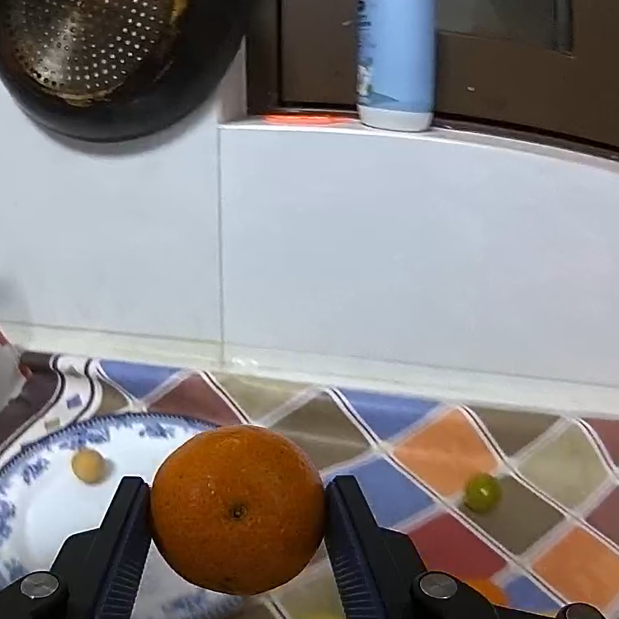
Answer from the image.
In the frame, is the plate located at [35, 500] to the right or to the left of the large round orange located at [237, 497]?
Left.
Is the large round orange located at [237, 497] over 7.4 centimetres wide?
No.
For the small yellow round fruit located at [90, 467] to end up at the large round orange located at [237, 497], does it shift right or left?
Right.
Which is it for the large round orange located at [237, 497] to reach the small yellow round fruit located at [90, 467]: farther from the camera, or closer to it?
Farther.
Tell me whether the large round orange located at [237, 497] has to head closer to the camera or farther from the camera to reach the plate located at [35, 500].
Farther.
